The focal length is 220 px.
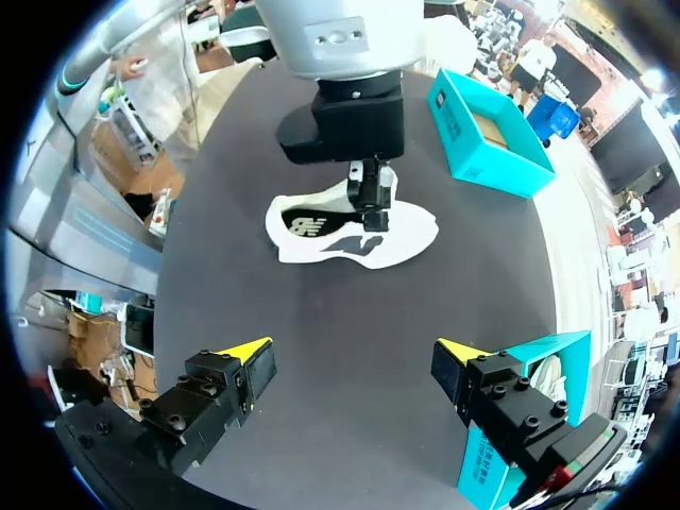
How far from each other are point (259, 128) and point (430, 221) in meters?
0.467

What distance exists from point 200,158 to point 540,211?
980 mm

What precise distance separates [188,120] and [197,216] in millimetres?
888

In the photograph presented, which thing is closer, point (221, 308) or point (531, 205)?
point (221, 308)

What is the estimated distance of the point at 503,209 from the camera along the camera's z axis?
48.3 cm

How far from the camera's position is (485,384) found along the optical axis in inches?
2.44

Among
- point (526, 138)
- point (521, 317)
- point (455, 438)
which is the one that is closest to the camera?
point (455, 438)

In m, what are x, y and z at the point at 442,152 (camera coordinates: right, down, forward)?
(0.229, -0.285, 0.505)

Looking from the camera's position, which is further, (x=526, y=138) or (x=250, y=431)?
(x=526, y=138)

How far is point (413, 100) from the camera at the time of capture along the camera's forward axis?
0.566 m

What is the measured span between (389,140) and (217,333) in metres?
0.384

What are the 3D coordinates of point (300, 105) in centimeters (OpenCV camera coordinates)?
(-15.1, -42.9, 49.5)

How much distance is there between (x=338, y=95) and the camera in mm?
121

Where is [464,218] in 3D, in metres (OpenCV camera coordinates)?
(0.246, -0.096, 0.453)

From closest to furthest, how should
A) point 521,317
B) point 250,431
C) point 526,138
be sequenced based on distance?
1. point 250,431
2. point 521,317
3. point 526,138

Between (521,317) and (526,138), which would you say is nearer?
(521,317)

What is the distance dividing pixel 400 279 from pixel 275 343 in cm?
24.2

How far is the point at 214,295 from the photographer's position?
0.340 m

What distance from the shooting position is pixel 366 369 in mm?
343

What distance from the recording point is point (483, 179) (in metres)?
0.467

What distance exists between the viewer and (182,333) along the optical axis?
12.19 inches

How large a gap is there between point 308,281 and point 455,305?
0.276 meters

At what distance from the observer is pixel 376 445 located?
0.991ft
